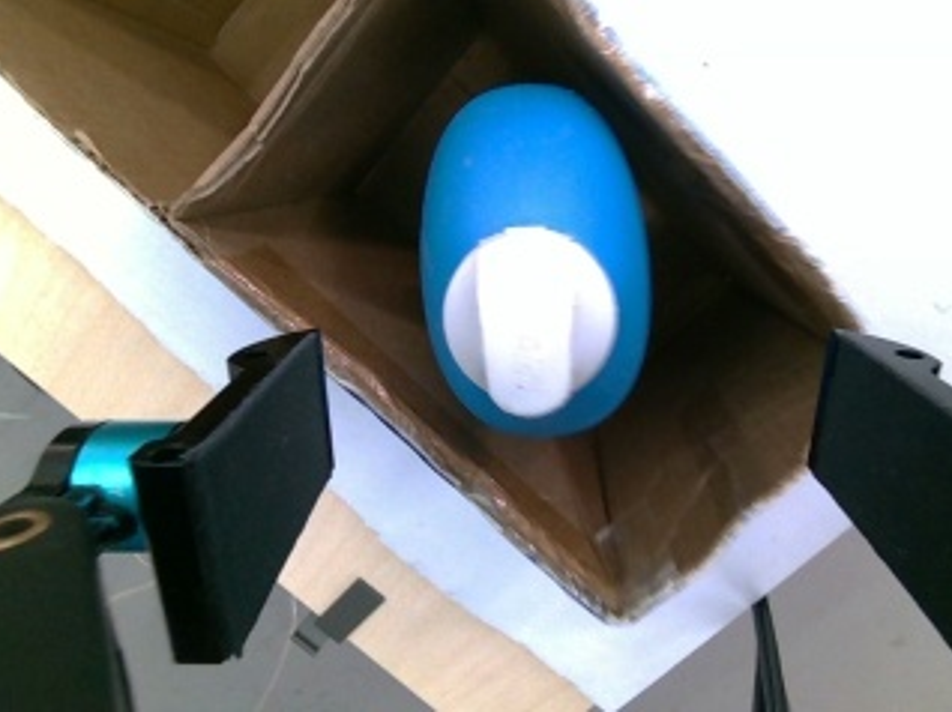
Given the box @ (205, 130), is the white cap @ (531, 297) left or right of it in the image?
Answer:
right
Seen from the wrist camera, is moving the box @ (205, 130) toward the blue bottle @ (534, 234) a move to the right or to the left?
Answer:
right
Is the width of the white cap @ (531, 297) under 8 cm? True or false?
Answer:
True
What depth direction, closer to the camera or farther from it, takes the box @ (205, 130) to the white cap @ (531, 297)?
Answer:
closer
